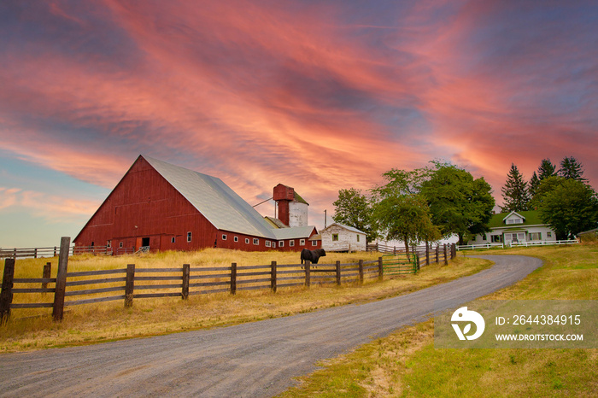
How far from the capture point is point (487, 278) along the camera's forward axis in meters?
22.7

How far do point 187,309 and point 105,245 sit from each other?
41.5 m

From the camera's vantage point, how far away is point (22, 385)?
6.77 m

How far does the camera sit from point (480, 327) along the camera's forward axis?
9375mm

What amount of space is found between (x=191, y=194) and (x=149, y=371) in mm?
43689

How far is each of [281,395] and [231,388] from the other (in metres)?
0.91

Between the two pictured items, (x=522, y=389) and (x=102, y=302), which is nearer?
(x=522, y=389)

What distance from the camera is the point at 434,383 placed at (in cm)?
658

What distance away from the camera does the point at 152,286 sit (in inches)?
645

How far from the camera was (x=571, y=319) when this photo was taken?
25.1 feet

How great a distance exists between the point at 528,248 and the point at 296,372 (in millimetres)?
50101

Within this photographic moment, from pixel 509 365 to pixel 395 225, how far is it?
3259cm

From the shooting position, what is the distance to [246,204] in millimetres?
64812

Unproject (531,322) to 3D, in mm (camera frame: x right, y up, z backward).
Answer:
(5176, -2745, -8414)

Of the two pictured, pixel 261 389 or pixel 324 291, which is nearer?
pixel 261 389

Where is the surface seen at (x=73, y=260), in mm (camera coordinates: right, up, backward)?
(-20242, -5493, -34031)

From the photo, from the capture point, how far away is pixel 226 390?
634 cm

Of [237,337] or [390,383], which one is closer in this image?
[390,383]

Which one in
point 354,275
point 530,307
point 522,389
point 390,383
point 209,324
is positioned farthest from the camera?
point 354,275

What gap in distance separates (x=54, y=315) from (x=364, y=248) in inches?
2027

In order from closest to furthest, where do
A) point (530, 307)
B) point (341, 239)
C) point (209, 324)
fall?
point (530, 307)
point (209, 324)
point (341, 239)

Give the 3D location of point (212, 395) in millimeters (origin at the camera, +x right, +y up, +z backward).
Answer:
(-1403, -3187, -6125)

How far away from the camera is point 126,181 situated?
2023 inches
